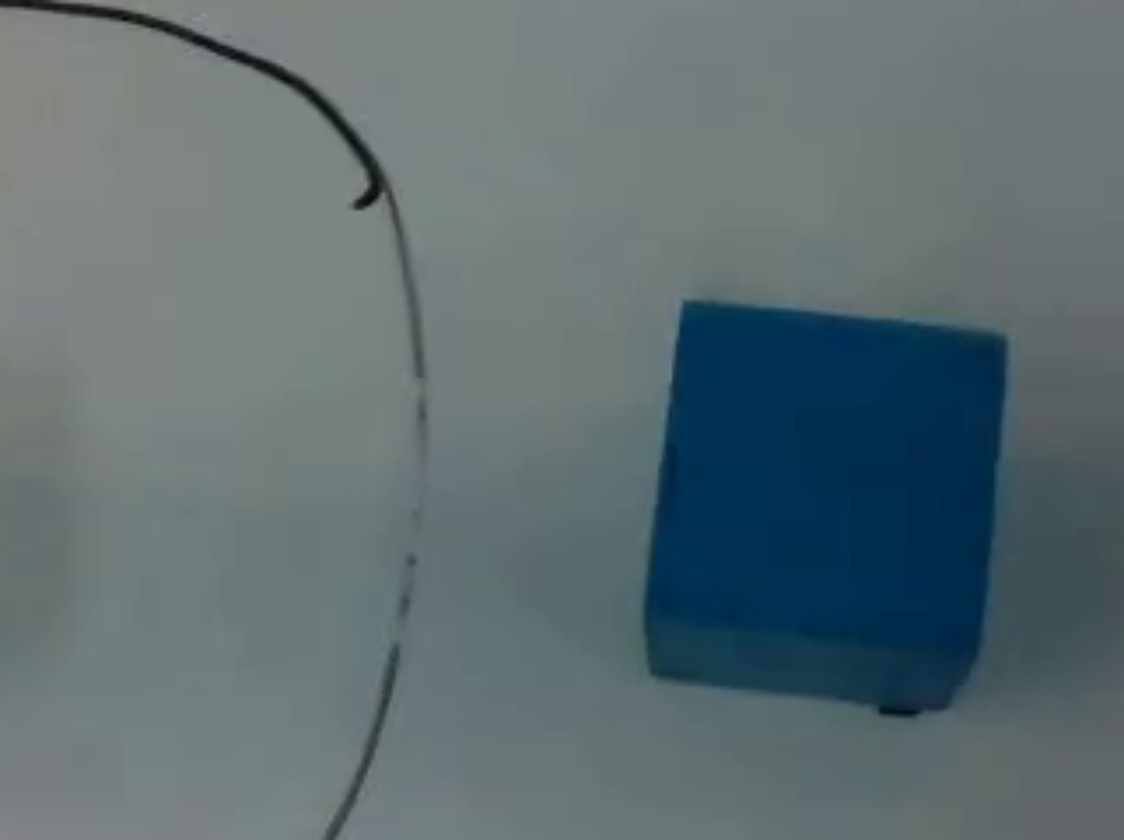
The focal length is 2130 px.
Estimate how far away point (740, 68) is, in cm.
38.3
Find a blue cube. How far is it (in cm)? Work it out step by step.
Pixel: (831, 446)
Edge pixels: (804, 690), (850, 318)
Apparent span = √((850 − 804)² + (690 − 318)²) = 375 px
True span ≈ 5.9 cm
Distance = focal length × true span ÷ apparent span = 2130 × 5.9 ÷ 375 = 33.5 cm
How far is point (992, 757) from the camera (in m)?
0.346
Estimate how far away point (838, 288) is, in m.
0.370
